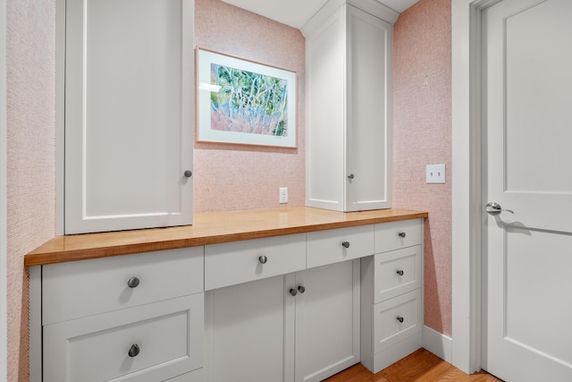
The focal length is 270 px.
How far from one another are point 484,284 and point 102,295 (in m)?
1.86

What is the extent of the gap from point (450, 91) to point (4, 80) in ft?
6.28

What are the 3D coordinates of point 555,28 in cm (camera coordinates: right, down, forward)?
(126, -76, 125)

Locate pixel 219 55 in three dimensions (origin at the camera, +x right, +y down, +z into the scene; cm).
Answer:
(-42, -87, 171)

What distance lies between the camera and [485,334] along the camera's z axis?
1.53 meters

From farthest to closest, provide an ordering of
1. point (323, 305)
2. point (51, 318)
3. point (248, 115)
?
1. point (248, 115)
2. point (323, 305)
3. point (51, 318)

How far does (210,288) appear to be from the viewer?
1038 millimetres

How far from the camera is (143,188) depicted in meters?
1.16

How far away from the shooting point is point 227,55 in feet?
5.68

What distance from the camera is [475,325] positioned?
152cm

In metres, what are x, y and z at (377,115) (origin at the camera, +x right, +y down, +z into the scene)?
(0.64, -0.53, 1.88)

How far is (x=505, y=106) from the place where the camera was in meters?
1.42

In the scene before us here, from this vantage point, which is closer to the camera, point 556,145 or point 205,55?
point 556,145

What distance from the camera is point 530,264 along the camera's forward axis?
136cm

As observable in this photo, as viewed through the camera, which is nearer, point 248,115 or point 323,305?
point 323,305

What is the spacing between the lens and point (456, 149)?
1543 millimetres

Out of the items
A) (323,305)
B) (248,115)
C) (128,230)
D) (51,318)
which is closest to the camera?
(51,318)

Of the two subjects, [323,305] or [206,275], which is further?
[323,305]

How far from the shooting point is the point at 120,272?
2.91 ft

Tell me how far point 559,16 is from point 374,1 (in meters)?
0.97

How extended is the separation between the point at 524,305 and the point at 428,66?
1.46m

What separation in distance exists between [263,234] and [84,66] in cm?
96

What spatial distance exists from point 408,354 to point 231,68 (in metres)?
2.14
